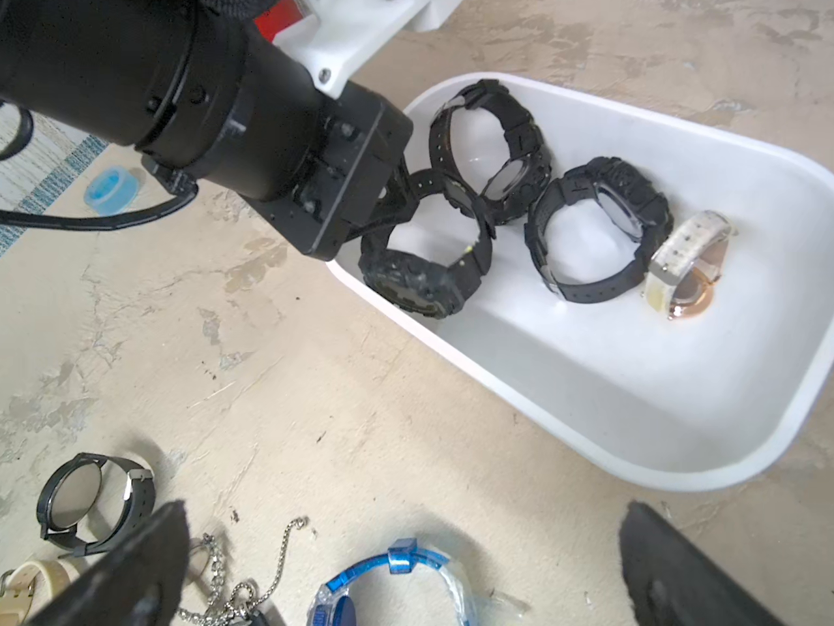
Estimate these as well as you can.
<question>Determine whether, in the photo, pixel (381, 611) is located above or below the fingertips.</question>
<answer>below</answer>
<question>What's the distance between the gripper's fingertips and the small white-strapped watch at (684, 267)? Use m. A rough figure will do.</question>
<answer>0.19</answer>
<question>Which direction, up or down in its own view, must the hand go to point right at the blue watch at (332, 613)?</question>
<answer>down</answer>
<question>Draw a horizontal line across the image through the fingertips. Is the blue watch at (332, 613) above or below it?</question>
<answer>below</answer>
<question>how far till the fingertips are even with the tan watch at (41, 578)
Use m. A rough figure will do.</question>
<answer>0.11</answer>
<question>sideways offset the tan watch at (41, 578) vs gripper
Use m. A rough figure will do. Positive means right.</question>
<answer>-0.24</answer>
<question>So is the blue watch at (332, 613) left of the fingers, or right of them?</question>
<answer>left</answer>
